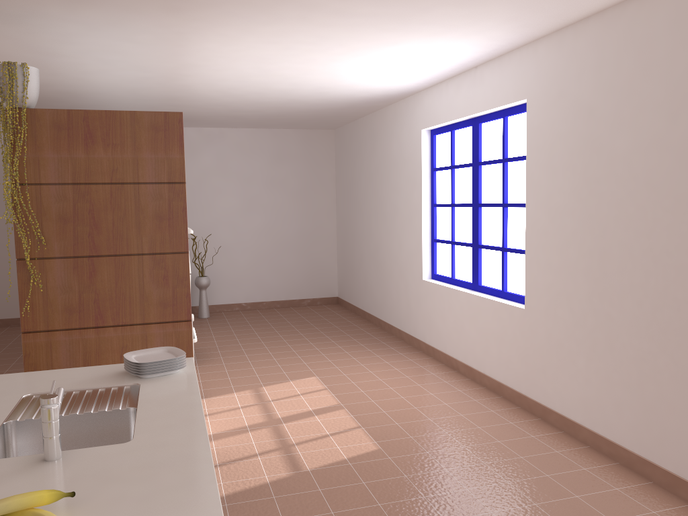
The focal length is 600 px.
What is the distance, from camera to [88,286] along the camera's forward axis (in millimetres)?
3312

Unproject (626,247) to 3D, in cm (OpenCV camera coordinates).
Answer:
(152, -6, 320)

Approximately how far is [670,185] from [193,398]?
2.42m

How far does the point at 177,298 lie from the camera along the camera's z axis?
11.3 feet

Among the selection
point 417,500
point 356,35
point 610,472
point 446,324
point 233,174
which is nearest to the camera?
point 417,500

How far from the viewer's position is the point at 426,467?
10.8 ft

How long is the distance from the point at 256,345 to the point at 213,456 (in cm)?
276

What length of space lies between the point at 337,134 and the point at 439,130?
3.04 m

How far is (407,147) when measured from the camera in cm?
599

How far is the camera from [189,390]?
2.18 metres

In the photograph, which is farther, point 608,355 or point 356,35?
point 356,35

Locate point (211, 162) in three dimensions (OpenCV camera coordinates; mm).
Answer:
(-1778, -1281, 8026)

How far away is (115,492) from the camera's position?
55.6 inches

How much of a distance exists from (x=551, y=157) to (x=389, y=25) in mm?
1309

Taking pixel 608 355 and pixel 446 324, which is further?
pixel 446 324

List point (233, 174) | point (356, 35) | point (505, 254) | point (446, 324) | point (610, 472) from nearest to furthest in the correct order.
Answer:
point (610, 472) → point (356, 35) → point (505, 254) → point (446, 324) → point (233, 174)

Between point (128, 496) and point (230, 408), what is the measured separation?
2.98m

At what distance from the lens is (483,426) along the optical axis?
388cm

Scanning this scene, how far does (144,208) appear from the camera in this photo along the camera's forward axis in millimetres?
3362

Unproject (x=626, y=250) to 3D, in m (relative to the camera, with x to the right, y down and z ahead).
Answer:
(1.52, -0.04, 3.20)

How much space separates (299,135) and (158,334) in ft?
17.6

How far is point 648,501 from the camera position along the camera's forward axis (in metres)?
2.89

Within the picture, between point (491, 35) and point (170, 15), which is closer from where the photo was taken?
point (170, 15)
